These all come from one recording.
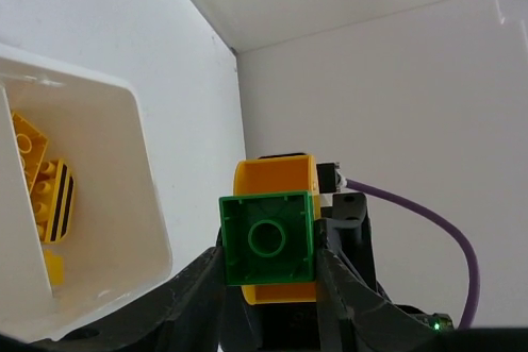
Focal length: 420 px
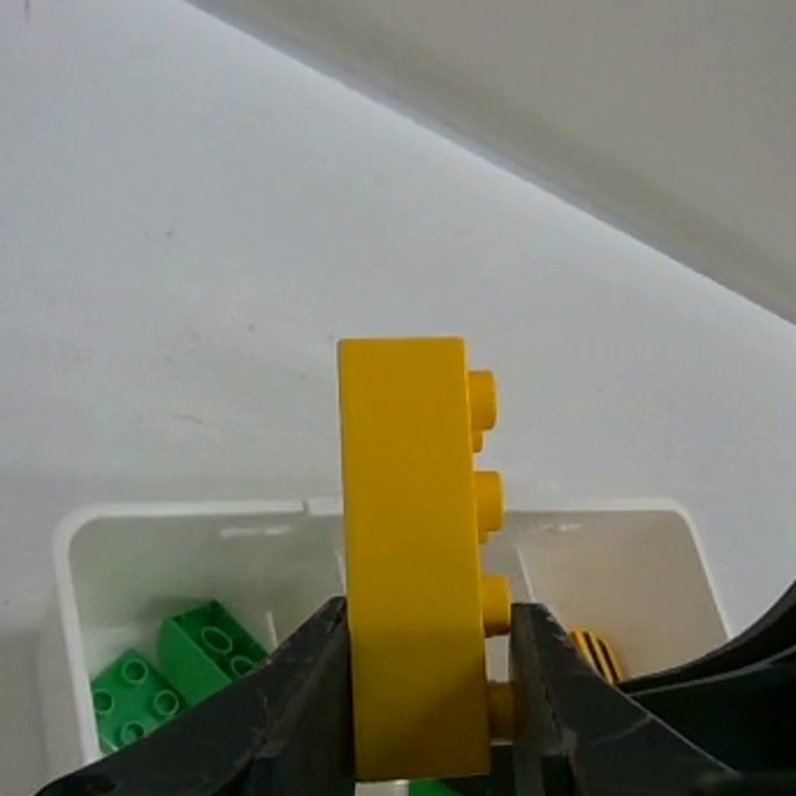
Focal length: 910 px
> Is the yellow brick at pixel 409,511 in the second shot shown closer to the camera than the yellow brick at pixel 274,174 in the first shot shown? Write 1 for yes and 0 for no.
1
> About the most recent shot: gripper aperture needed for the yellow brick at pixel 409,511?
1.9 centimetres
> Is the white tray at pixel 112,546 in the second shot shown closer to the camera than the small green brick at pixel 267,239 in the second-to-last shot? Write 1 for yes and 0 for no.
0
